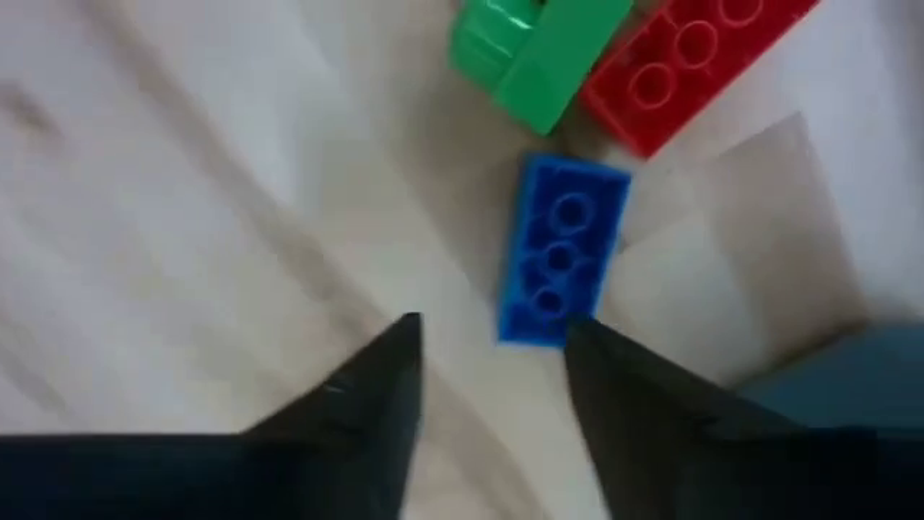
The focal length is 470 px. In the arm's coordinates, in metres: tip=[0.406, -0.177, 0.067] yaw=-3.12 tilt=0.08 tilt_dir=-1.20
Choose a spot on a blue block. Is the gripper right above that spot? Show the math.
Blue block: pixel (560, 270)
Spot straight below the gripper: (492, 251)
Error right in the image ≈ 0.022 m
Error up in the image ≈ -0.001 m
Image right, in the arm's axes = (cos(yaw), sin(yaw)) = (cos(-3.12), sin(-3.12)) = (-1.000, -0.022)
Image up, in the arm's axes = (-sin(yaw), cos(yaw)) = (0.022, -1.000)
Move = error right * image right + error up * image up = 0.022 * (-1.000, -0.022) + (-0.001) * (0.022, -1.000) = (-0.022, 0.001) m
Target = tip + move = (0.406, -0.177) + (-0.022, 0.001) = (0.384, -0.176) m
Distance to move = sqrt((-0.022)^2 + 0.001^2) = 0.022 m
Lined up (within 0.02 m)? 0.022 >= 0.02, so no
